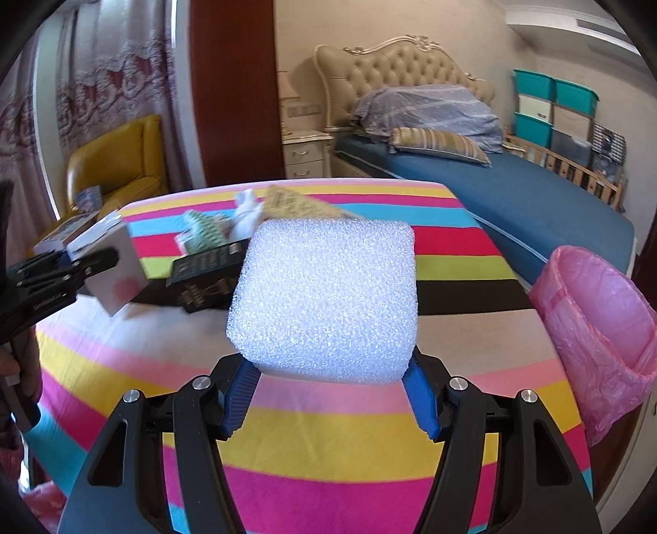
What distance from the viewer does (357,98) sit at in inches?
63.94

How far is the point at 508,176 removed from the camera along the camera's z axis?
1019 millimetres

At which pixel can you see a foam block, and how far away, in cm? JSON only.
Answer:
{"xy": [325, 300], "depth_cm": 8.5}

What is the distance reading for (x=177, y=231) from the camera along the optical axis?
1.137 feet

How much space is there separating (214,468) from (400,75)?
237.8 cm

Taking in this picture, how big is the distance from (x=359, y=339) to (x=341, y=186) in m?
0.40

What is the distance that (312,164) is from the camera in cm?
161.7

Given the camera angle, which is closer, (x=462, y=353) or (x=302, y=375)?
(x=302, y=375)

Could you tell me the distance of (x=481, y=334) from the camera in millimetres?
181

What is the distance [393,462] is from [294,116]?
206.4cm

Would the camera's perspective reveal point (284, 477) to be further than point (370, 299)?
Yes

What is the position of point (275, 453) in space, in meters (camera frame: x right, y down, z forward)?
(-0.033, 0.108, 0.122)

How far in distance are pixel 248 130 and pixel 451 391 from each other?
0.82m

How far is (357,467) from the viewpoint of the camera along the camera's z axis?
114mm

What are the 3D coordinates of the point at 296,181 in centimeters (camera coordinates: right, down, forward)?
(-6.7, -17.7, 46.7)

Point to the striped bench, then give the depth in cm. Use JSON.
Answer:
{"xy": [369, 431], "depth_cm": 13.2}

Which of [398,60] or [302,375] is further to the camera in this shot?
[398,60]

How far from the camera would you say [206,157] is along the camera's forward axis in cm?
66.9

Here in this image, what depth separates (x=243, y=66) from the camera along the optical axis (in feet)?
1.75
